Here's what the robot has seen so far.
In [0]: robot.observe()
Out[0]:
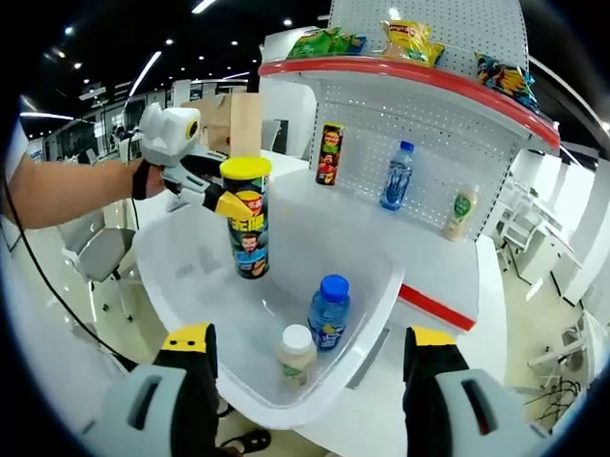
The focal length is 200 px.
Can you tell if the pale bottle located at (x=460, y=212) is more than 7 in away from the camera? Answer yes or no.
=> Yes
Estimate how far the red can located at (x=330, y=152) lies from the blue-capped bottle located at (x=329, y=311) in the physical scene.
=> Taking depth into account, the blue-capped bottle located at (x=329, y=311) and the red can located at (x=330, y=152) are 19.1 in apart.
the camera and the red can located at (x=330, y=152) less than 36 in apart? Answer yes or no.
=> Yes
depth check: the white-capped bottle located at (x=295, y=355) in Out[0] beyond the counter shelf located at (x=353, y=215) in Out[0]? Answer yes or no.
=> No
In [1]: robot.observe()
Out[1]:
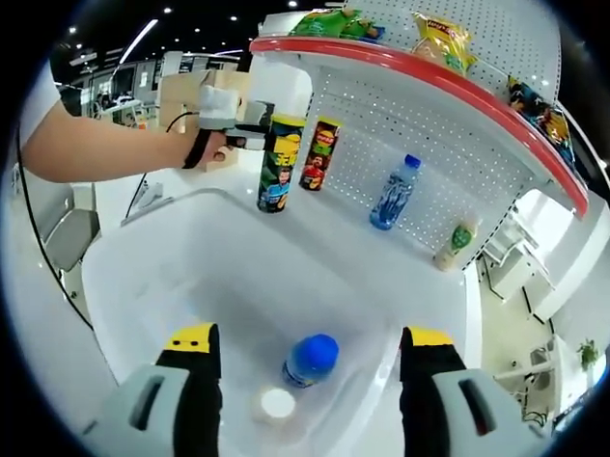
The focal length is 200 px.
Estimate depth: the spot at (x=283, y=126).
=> From where the picture was taken, the spot at (x=283, y=126) is about 13.0 in away.
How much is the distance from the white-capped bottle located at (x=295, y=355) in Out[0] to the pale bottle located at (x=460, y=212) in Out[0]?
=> Measured point to point, the white-capped bottle located at (x=295, y=355) in Out[0] and the pale bottle located at (x=460, y=212) in Out[0] are 20.1 in apart.
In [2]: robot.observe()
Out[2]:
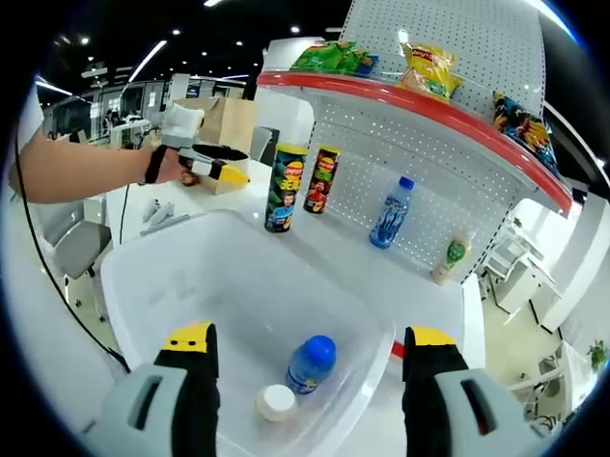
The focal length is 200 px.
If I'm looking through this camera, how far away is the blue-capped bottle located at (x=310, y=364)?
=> Relative to the camera, the blue-capped bottle located at (x=310, y=364) sits at a depth of 8.9 in.
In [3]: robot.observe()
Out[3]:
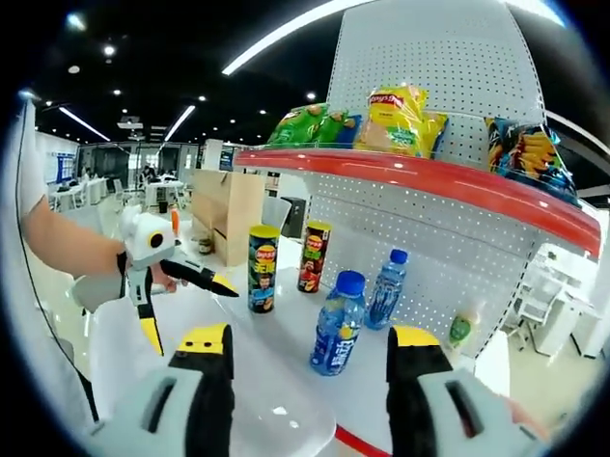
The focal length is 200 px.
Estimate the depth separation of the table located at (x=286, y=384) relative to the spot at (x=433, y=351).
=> Along the optical axis, the table located at (x=286, y=384) is offset behind the spot at (x=433, y=351) by 8.4 in.
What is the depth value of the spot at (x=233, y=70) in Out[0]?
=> The spot at (x=233, y=70) in Out[0] sits 161.5 in from the camera.
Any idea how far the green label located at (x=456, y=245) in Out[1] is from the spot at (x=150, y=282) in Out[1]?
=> Taking depth into account, the green label located at (x=456, y=245) in Out[1] and the spot at (x=150, y=282) in Out[1] are 27.2 in apart.
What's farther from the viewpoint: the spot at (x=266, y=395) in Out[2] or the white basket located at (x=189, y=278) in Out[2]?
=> Comparing the spot at (x=266, y=395) in Out[2] with the white basket located at (x=189, y=278) in Out[2], the object at greater depth is the white basket located at (x=189, y=278) in Out[2].
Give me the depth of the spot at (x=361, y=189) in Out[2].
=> The distance from the camera to the spot at (x=361, y=189) in Out[2] is 24.9 in.
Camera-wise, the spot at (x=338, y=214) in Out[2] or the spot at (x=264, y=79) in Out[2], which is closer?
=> The nearer to the camera, of the spot at (x=338, y=214) in Out[2] and the spot at (x=264, y=79) in Out[2], is the spot at (x=264, y=79) in Out[2].
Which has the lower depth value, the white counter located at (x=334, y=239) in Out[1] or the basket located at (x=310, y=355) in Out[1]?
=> Of the basket located at (x=310, y=355) in Out[1] and the white counter located at (x=334, y=239) in Out[1], the one nearer the lens is the basket.
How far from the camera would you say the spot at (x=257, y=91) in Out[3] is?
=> From where the picture was taken, the spot at (x=257, y=91) in Out[3] is about 112.9 in away.
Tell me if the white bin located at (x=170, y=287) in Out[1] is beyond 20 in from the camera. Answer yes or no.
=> No
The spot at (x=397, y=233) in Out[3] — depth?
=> The camera sees the spot at (x=397, y=233) in Out[3] at a depth of 19.5 in.
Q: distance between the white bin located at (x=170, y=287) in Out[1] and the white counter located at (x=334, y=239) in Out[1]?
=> In the real scene, the white bin located at (x=170, y=287) in Out[1] and the white counter located at (x=334, y=239) in Out[1] are separated by 15.2 in, point to point.
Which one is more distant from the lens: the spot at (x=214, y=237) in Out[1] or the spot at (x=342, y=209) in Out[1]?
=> Of the spot at (x=214, y=237) in Out[1] and the spot at (x=342, y=209) in Out[1], the camera is farther from the spot at (x=342, y=209) in Out[1].
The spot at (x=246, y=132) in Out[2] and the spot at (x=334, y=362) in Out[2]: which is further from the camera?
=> Of the spot at (x=246, y=132) in Out[2] and the spot at (x=334, y=362) in Out[2], the one with the larger depth is the spot at (x=246, y=132) in Out[2].
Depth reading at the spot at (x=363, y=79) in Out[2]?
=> Along the camera's viewing axis, the spot at (x=363, y=79) in Out[2] is 10.3 in out.
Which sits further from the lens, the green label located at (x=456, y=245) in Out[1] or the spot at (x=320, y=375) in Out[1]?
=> Comparing the spot at (x=320, y=375) in Out[1] with the green label located at (x=456, y=245) in Out[1], the object at greater depth is the green label located at (x=456, y=245) in Out[1].
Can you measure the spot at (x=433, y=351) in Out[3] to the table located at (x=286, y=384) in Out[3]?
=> In the real scene, the spot at (x=433, y=351) in Out[3] and the table located at (x=286, y=384) in Out[3] are separated by 12.5 in, point to point.
